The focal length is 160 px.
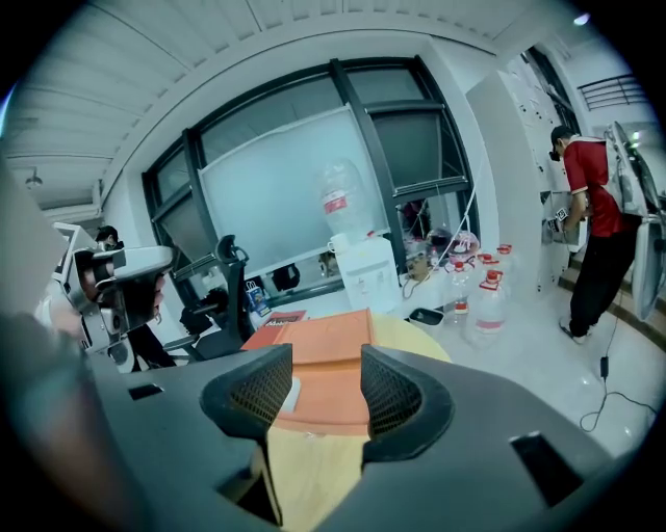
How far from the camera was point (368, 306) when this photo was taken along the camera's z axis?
902mm

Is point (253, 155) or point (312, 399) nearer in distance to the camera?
point (312, 399)

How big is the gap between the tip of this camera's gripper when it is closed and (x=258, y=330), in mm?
496

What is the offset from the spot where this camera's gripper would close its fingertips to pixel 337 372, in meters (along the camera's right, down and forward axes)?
(0.020, 0.159, 0.177)

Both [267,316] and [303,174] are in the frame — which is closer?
[303,174]

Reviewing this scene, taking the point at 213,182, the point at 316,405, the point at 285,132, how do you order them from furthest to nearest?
1. the point at 213,182
2. the point at 285,132
3. the point at 316,405

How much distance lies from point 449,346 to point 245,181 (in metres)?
2.07

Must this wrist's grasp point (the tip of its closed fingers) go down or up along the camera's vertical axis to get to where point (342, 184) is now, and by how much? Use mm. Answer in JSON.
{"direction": "up", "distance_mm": 469}

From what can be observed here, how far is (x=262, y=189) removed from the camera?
127.7 cm

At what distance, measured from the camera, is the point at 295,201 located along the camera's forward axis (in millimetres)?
1315

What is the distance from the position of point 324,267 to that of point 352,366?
1.34 m

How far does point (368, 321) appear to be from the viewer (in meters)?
0.33

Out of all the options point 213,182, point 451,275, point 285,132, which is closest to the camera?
point 451,275

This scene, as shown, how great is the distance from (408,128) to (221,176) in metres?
1.85

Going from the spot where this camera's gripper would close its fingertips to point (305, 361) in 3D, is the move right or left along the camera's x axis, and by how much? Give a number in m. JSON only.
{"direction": "left", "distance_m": 0.045}

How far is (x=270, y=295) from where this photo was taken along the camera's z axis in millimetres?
1718

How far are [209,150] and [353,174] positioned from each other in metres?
1.68

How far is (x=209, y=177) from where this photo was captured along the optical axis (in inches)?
47.89

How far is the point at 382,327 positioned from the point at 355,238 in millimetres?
534

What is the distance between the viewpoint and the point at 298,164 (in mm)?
1217

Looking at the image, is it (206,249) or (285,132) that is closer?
(285,132)

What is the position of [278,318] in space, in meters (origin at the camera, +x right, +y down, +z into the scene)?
(-0.196, 0.189, 0.551)

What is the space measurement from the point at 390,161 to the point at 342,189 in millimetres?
967

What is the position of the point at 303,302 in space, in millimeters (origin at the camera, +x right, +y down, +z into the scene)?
(-271, 343, 1489)

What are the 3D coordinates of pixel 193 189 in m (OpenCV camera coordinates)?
(-1.356, -0.765, 1.155)

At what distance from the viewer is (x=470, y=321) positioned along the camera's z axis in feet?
2.68

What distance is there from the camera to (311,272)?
1.62 meters
